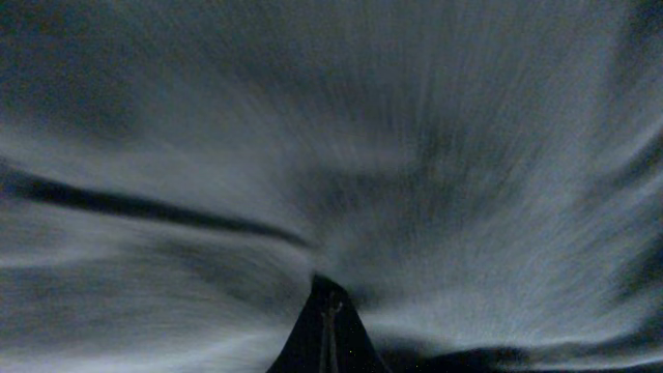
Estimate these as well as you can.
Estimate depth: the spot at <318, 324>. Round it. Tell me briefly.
Its depth is about 0.07 m.

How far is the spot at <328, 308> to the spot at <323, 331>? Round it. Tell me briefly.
Estimated: 0.01 m.

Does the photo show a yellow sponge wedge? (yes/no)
No

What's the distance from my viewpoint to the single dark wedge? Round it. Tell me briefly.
It's roughly 0.07 m from the lens.

